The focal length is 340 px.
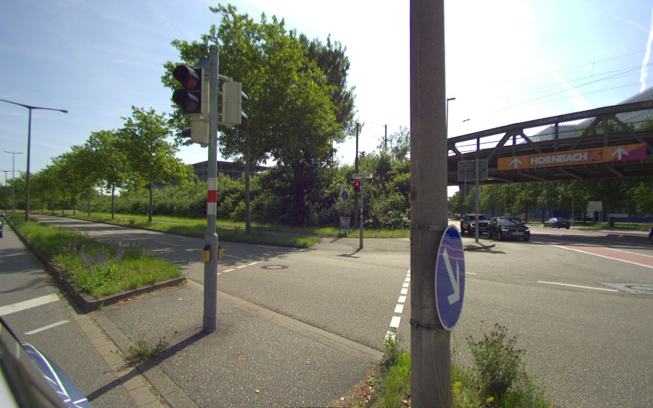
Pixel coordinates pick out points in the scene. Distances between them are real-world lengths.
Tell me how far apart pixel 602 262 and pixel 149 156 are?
32679 millimetres

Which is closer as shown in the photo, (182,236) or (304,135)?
(304,135)

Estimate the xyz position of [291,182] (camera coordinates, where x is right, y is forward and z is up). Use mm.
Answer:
(-2937, 33459, 1999)

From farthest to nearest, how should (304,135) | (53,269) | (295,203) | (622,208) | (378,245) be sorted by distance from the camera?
(622,208), (295,203), (304,135), (378,245), (53,269)

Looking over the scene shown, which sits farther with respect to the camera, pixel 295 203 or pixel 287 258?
pixel 295 203

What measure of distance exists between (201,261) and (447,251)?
10.5 metres

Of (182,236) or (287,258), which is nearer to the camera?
(287,258)

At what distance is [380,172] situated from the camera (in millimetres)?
33420

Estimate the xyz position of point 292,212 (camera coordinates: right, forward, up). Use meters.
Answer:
(-3.01, 35.15, -0.97)

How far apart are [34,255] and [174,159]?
83.4 feet

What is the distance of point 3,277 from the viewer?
7.61 metres

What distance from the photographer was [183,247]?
15108mm

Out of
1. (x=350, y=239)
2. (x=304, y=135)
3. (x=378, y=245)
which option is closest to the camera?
(x=378, y=245)

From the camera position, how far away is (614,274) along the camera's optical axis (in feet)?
31.1

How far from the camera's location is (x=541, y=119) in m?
26.1

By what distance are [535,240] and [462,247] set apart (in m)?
10.7

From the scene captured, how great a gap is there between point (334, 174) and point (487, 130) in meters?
13.9

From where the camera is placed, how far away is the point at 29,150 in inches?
1142

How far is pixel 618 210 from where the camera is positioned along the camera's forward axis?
46751 mm

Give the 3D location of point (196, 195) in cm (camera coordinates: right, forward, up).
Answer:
(-2139, 5829, 124)

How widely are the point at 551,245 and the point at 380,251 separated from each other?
11.0 meters

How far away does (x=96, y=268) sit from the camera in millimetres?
6455

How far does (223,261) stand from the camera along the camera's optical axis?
10.9 metres
